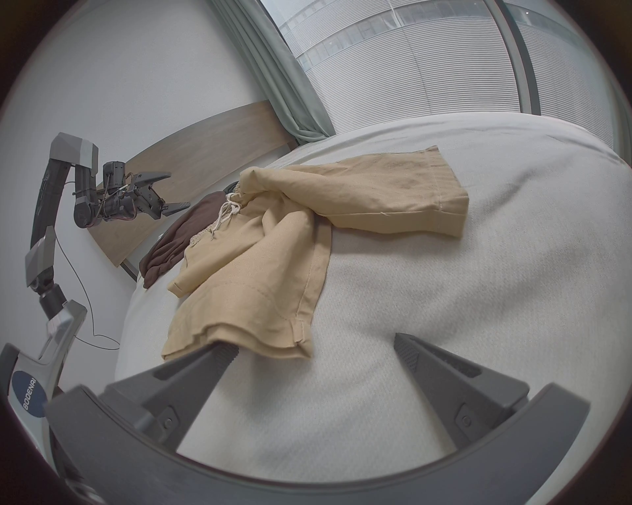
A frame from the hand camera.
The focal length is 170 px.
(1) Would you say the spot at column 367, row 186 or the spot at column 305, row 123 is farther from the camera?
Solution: The spot at column 305, row 123
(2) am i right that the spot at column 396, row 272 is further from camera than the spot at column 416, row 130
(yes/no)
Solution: No
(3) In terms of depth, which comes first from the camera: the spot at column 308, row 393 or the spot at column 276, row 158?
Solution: The spot at column 308, row 393
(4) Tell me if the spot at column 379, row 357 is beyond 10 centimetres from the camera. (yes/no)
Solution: No
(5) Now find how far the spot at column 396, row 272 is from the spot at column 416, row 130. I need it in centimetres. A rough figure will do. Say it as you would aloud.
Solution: Fifty-one centimetres
